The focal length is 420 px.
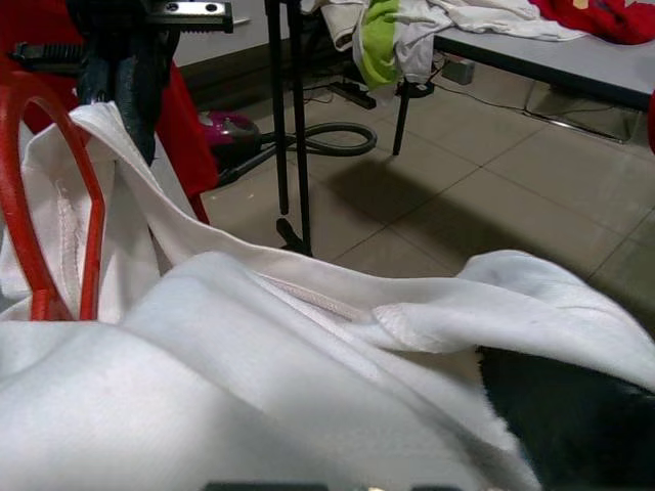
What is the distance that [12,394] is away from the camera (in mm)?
65

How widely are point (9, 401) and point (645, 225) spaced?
67.09 inches

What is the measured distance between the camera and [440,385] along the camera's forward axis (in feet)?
0.272

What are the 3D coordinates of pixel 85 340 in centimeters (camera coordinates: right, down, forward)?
(-4.4, 1.8, 7.4)

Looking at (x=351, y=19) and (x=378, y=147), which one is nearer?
(x=351, y=19)

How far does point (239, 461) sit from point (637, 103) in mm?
625

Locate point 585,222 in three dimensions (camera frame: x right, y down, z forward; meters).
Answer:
(0.874, -0.056, 1.384)

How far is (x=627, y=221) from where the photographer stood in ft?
4.526

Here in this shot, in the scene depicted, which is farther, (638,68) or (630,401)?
(638,68)

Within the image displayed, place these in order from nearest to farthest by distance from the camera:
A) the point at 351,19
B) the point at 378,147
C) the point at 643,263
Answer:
the point at 351,19
the point at 643,263
the point at 378,147

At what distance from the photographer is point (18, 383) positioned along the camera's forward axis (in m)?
0.067

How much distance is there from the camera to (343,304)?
10.5 centimetres

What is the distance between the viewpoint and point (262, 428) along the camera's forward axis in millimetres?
75

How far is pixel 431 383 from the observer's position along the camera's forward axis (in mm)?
84

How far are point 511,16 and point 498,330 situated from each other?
0.777 meters

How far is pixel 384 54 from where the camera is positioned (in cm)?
73.2

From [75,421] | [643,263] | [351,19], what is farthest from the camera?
[643,263]

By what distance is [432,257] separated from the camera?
1.285m

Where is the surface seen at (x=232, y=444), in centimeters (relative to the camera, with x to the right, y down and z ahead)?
(-1.6, 3.5, 7.0)

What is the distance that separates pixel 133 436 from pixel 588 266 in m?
1.442
